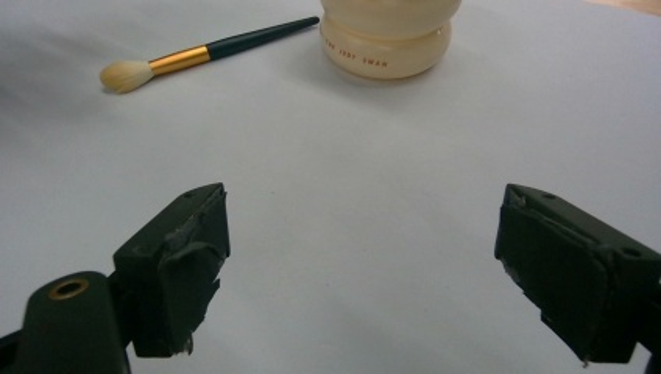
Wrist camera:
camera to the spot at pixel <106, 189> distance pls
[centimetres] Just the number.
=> 20.6
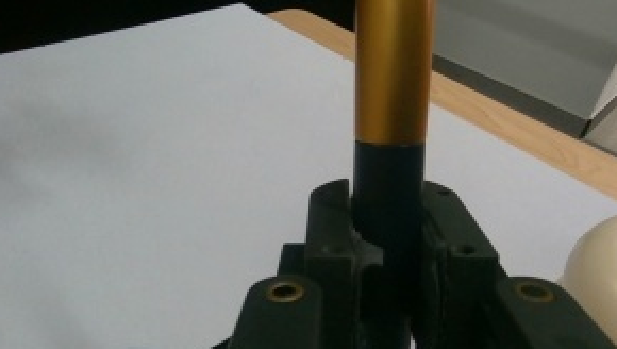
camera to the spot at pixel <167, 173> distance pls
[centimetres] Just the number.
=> 35.2
